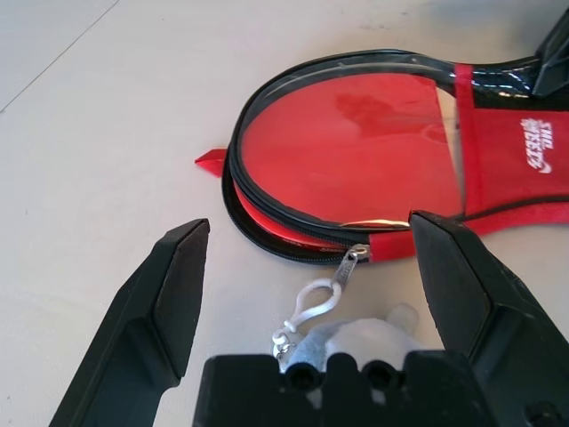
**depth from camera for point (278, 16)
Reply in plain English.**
The photo places point (278, 16) at a depth of 37.3 cm.

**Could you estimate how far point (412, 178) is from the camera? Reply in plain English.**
The range from the camera to point (412, 178) is 22.9 cm.

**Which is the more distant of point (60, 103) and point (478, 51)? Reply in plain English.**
Between point (60, 103) and point (478, 51), the more distant from the lens is point (60, 103).

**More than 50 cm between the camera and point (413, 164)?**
No

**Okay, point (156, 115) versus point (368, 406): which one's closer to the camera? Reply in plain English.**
Of point (156, 115) and point (368, 406), the shallower in depth is point (368, 406).

